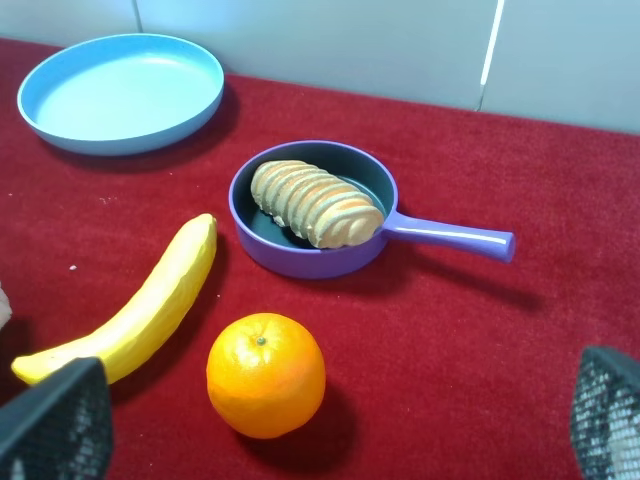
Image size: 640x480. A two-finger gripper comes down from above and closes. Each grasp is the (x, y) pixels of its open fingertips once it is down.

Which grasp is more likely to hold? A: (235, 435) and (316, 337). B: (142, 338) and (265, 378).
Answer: A

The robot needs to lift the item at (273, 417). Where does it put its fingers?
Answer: [[195, 385], [336, 367]]

